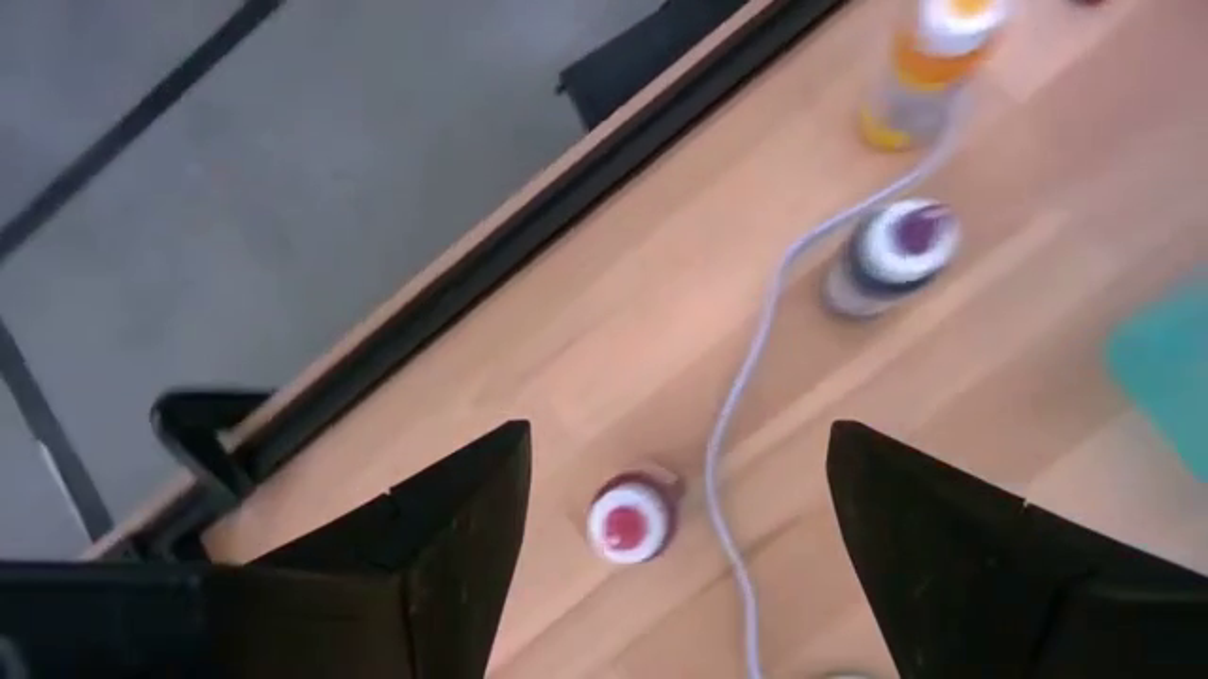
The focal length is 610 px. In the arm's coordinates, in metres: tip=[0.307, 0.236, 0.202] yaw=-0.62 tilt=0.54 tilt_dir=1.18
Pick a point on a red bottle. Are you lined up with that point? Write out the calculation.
Red bottle: at (633, 517)
Going straight down, the gripper lands at: (687, 455)
Error right in the image ~ -0.020 m
Error up in the image ~ -0.024 m
Image right, in the arm's axes = (cos(yaw), sin(yaw)) = (cos(-0.62), sin(-0.62)) = (0.814, -0.581)
Image up, in the arm's axes = (-sin(yaw), cos(yaw)) = (0.581, 0.814)
Move = error right * image right + error up * image up = -0.020 * (0.814, -0.581) + (-0.024) * (0.581, 0.814) = (-0.030, -0.008) m
New position = tip + move = (0.307, 0.236) + (-0.030, -0.008) = (0.277, 0.228) m
Length of the move = sqrt((-0.030)**2 + (-0.008)**2) = 0.031 m
Lined up (within 0.02 m)? 0.031 >= 0.02, so no
